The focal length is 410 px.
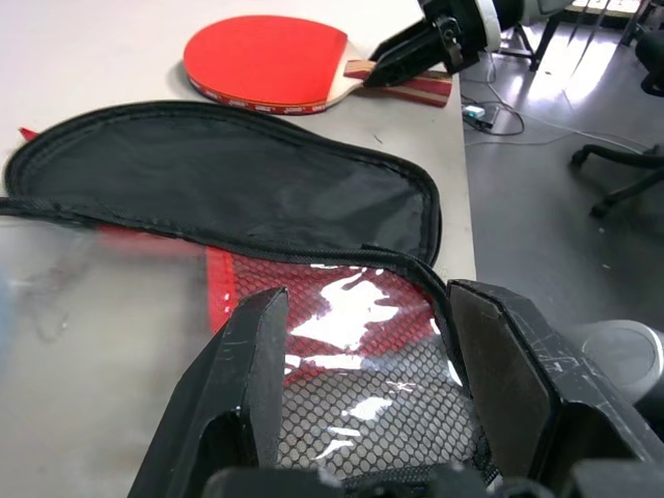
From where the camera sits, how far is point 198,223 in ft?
0.77

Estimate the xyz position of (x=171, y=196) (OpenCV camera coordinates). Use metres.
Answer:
(-0.097, -0.033, 0.248)

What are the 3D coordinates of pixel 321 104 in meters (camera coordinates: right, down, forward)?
(-0.009, -0.122, 0.338)

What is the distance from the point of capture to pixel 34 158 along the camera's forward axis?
0.25 meters

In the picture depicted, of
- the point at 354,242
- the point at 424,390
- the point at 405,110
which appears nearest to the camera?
the point at 424,390

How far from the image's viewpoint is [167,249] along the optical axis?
220mm

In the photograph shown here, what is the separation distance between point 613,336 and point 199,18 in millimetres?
515

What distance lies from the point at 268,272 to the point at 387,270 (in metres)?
0.06

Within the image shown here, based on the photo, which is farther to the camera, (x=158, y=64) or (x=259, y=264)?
(x=158, y=64)

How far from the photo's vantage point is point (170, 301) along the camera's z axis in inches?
8.02

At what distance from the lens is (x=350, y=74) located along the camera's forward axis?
1.199 ft

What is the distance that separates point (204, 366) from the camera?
2.67 inches

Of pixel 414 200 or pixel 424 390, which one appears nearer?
pixel 424 390

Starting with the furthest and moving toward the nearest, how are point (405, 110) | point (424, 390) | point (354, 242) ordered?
point (405, 110) → point (354, 242) → point (424, 390)

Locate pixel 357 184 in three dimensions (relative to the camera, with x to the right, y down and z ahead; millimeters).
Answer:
(17, -46, 278)

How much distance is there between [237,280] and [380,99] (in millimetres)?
241

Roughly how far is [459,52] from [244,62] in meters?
0.19

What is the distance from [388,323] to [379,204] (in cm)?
9.5

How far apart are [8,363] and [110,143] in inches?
6.02

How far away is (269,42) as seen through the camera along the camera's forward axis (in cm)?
40.4

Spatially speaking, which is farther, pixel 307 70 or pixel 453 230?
pixel 307 70

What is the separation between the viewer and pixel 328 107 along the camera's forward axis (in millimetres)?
346

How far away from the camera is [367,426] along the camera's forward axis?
6.14 inches
